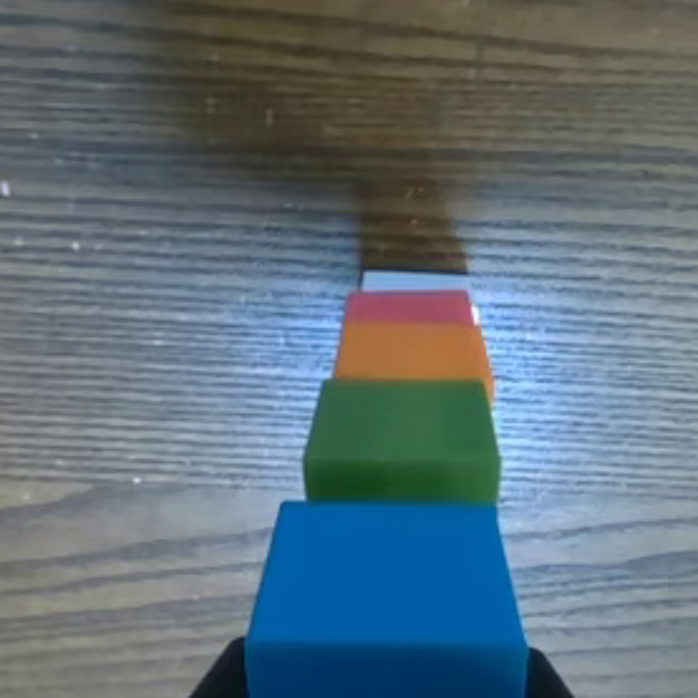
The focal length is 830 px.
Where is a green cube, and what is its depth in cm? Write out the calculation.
Pixel: (404, 439)
Endpoints: (308, 442), (495, 442)
Size in the image = 495 - 308 = 187 px
Actual size ≈ 2.5 cm
Distance from the camera = focal length · actual size / size in the image = 830 · 2.5 / 187 = 11.1 cm
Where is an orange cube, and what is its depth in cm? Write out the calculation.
Pixel: (394, 351)
Endpoints: (342, 344), (487, 363)
Size in the image = √((487 - 342)² + (363 - 344)²) = 146 px
Actual size ≈ 2.5 cm
Distance from the camera = focal length · actual size / size in the image = 830 · 2.5 / 146 = 14.2 cm
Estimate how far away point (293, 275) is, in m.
0.201
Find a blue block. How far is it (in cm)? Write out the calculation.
Pixel: (389, 638)
Endpoints: (247, 669), (524, 672)
Size in the image = √((524 - 247)² + (672 - 669)²) = 277 px
Actual size ≈ 2.7 cm
Distance from the camera = focal length · actual size / size in the image = 830 · 2.7 / 277 = 8.1 cm
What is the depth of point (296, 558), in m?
0.091
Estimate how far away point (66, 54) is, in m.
0.181
